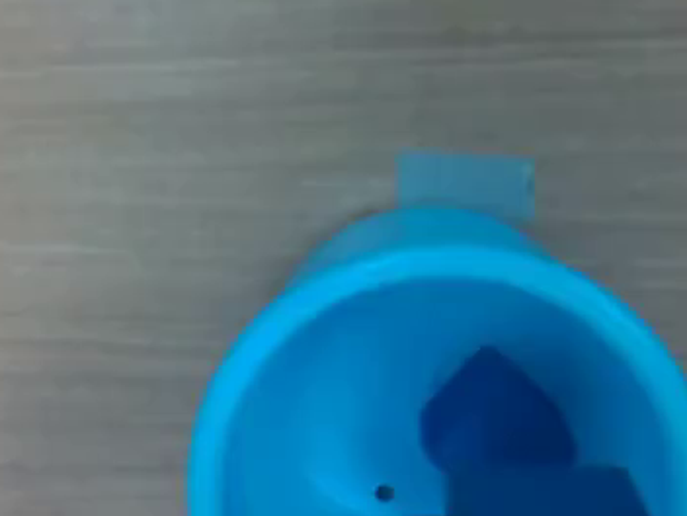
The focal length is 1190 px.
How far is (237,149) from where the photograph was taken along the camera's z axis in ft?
0.96

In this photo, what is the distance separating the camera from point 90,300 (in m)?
0.30

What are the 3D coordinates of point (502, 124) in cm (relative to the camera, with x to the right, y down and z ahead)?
(3.9, -3.3, 28.9)

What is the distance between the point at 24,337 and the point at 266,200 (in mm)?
72

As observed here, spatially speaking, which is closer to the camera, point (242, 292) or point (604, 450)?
point (604, 450)

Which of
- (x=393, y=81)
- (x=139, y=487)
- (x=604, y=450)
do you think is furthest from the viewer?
(x=139, y=487)

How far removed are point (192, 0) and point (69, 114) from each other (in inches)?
1.64

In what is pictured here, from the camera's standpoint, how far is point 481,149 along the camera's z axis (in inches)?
11.46

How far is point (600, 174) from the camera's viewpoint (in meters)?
0.29

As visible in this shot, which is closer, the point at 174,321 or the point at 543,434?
the point at 543,434

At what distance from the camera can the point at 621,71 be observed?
28.6 centimetres

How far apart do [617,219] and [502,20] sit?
5.7cm

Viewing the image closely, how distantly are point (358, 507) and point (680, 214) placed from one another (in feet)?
0.35

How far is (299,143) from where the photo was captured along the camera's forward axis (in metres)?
0.29

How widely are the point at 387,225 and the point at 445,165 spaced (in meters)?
0.03

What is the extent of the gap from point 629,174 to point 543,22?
4.3 centimetres

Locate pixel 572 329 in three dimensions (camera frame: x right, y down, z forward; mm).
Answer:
(54, 16, 282)

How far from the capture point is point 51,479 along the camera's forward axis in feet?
1.04

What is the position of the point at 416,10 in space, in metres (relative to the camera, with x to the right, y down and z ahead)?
(0.018, -0.059, 0.283)

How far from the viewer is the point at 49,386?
12.17 inches

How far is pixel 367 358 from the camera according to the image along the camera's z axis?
29.6cm

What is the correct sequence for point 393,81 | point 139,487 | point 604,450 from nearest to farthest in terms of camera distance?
point 604,450 → point 393,81 → point 139,487

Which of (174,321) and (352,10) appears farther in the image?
(174,321)
